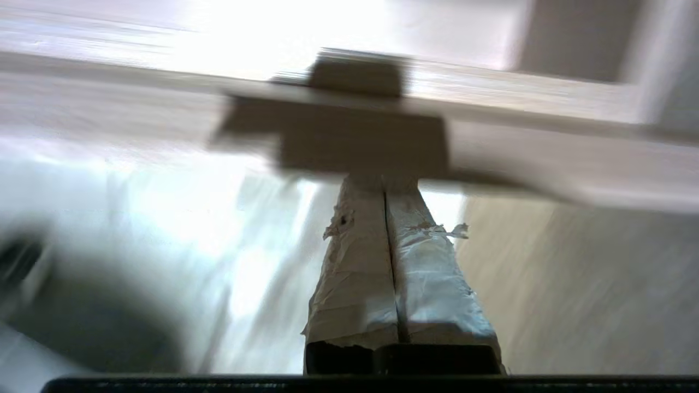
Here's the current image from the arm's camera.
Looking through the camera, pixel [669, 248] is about 0.263m away.
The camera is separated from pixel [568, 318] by 0.361m.
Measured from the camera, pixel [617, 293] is 0.304m away.
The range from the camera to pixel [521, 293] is 0.444m.
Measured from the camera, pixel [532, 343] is 0.416m away.
